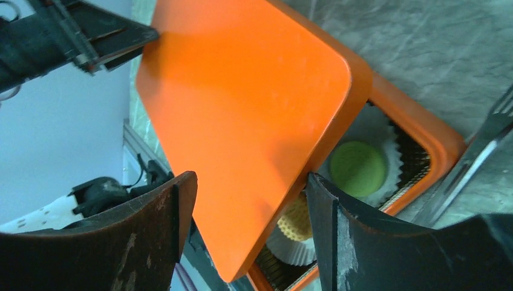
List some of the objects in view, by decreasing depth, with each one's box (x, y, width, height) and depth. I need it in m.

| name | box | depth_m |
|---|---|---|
| white paper liner | [266, 226, 50, 40] | 0.257 |
| yellow round cookie | [278, 193, 34, 48] | 0.243 |
| green round cookie | [330, 141, 57, 57] | 0.206 |
| white paper liner | [318, 104, 85, 103] | 0.197 |
| metal fork | [413, 85, 100, 142] | 0.141 |
| orange box | [247, 73, 219, 218] | 0.131 |

